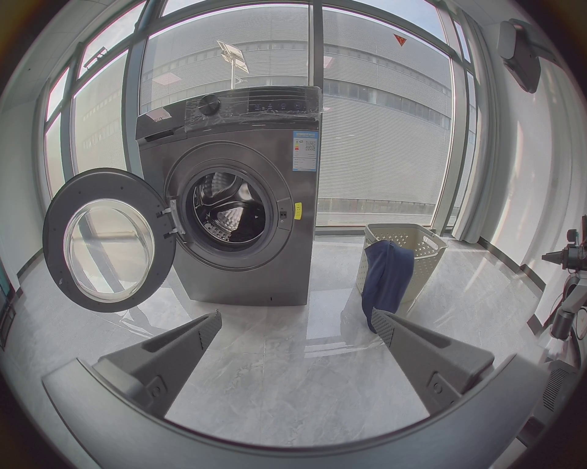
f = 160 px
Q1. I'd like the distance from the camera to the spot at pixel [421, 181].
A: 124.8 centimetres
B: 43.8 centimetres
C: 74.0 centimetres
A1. A

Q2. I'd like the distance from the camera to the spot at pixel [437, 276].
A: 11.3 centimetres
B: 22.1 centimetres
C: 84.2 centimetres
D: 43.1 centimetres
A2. C

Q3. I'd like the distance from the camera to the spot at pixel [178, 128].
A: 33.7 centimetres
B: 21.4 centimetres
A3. A

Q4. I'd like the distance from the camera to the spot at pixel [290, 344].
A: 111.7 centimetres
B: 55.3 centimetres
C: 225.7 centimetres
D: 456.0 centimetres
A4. B

